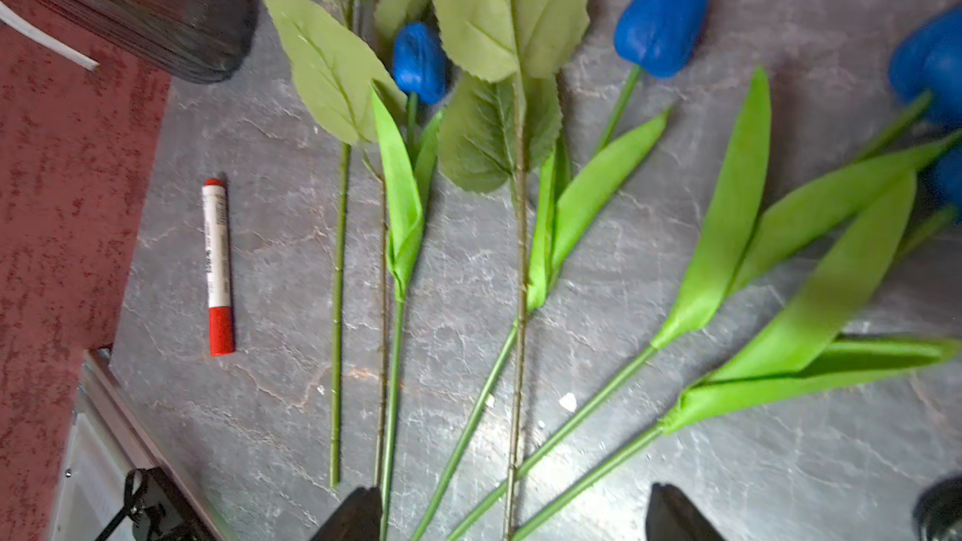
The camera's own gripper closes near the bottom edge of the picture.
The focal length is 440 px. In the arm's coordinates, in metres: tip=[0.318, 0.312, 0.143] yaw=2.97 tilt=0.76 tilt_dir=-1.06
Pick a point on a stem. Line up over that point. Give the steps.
Stem: at (652, 432)
Where the gripper would land: (650, 408)
Gap right in the image ≈ 0.002 m
Gap up in the image ≈ -0.008 m
Image right, in the arm's axes = (cos(yaw), sin(yaw)) = (cos(2.97), sin(2.97)) = (-0.985, 0.171)
Image up, in the arm's axes = (-sin(yaw), cos(yaw)) = (-0.171, -0.985)
Move = gap right × image right + gap up × image up = 0.002 × (-0.985, 0.171) + (-0.008) × (-0.171, -0.985) = (-0.001, 0.008) m
Goal = tip + move = (0.318, 0.312) + (-0.001, 0.008) = (0.317, 0.320) m
Length of the move = √((-0.001)² + 0.008²) = 0.008 m
Already lined up (within 0.02 m)? 0.008 < 0.02, so yes
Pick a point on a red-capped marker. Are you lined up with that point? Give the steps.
Red-capped marker: at (215, 191)
Where the gripper would land: (650, 408)
Gap right in the image ≈ -0.361 m
Gap up in the image ≈ 0.136 m
Image right, in the arm's axes = (cos(yaw), sin(yaw)) = (cos(2.97), sin(2.97)) = (-0.985, 0.171)
Image up, in the arm's axes = (-sin(yaw), cos(yaw)) = (-0.171, -0.985)
Move = gap right × image right + gap up × image up = -0.361 × (-0.985, 0.171) + 0.136 × (-0.171, -0.985) = (0.332, -0.196) m
Goal = tip + move = (0.318, 0.312) + (0.332, -0.196) = (0.650, 0.116) m
Length of the move = √(0.332² + (-0.196)²) = 0.386 m
Lined up (within 0.02 m)? 0.386 ≥ 0.02, so no
